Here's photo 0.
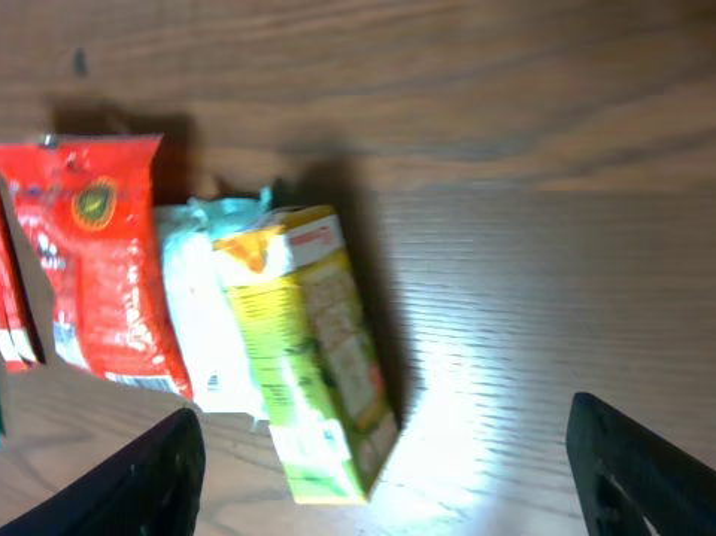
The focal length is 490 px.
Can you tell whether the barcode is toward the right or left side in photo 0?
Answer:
left
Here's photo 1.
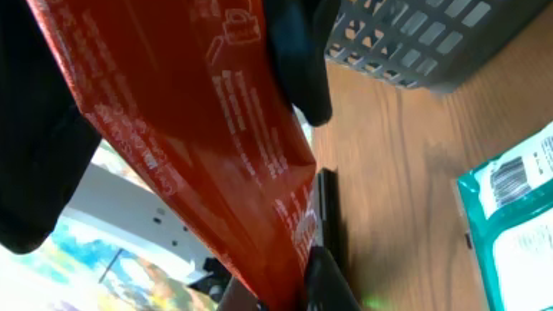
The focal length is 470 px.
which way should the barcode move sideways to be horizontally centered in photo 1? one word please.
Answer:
left
